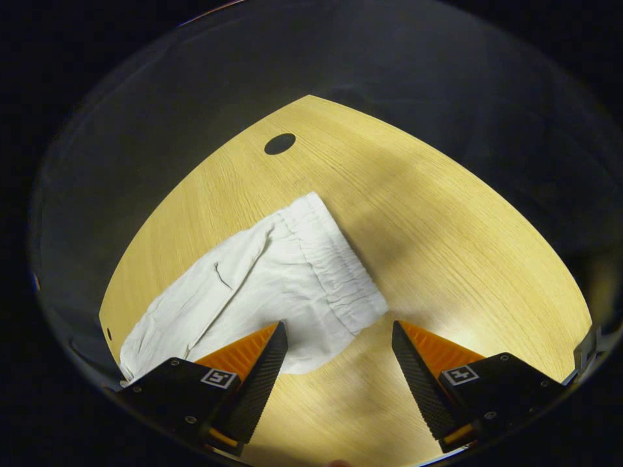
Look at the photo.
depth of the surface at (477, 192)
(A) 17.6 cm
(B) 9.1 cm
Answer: A
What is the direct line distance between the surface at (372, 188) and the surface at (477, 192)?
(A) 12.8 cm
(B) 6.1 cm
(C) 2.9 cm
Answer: A
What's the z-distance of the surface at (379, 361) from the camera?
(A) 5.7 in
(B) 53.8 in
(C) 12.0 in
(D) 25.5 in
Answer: A
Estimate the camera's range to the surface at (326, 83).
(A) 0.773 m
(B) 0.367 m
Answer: B
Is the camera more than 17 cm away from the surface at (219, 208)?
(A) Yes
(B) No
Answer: A
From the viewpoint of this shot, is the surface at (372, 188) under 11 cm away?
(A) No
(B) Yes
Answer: A
